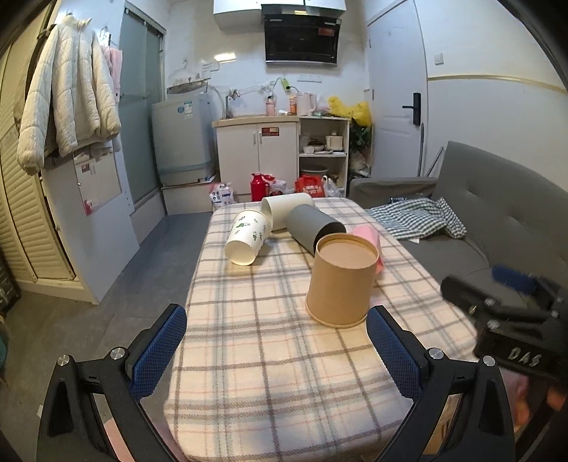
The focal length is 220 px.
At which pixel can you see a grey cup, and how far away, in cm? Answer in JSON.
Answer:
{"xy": [313, 227], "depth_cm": 35.4}

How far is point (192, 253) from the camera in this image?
1333mm

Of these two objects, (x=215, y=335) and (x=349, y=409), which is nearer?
(x=349, y=409)

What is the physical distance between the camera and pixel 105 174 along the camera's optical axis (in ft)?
3.283

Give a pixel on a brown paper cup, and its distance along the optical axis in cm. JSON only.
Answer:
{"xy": [341, 281], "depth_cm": 22.2}

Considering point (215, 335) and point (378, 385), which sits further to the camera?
point (215, 335)

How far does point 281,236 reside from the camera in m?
0.451

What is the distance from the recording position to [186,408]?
0.148 meters

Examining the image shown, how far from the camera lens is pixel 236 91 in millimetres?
1825

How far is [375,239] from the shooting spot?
0.323m

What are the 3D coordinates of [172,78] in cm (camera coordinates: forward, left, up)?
(173.2, 115.6, 166.0)

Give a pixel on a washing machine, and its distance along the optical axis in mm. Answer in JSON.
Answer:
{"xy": [183, 137], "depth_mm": 1626}

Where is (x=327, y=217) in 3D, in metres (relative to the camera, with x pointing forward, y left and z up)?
(0.369, -0.074, 0.023)

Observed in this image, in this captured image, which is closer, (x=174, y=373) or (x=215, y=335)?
(x=174, y=373)

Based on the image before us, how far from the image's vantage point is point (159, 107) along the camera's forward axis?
1465 millimetres

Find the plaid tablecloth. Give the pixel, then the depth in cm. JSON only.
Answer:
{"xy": [269, 343], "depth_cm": 22.9}

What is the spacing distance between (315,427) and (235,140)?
1964mm

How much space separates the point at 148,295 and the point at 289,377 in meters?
1.080

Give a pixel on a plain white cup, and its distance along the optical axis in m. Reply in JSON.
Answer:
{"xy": [287, 210], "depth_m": 0.434}

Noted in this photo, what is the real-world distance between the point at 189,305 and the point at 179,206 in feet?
6.132

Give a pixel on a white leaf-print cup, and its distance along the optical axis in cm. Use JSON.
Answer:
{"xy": [245, 236], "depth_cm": 34.5}

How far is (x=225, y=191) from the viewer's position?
6.029 ft

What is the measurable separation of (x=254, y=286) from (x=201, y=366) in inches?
5.73
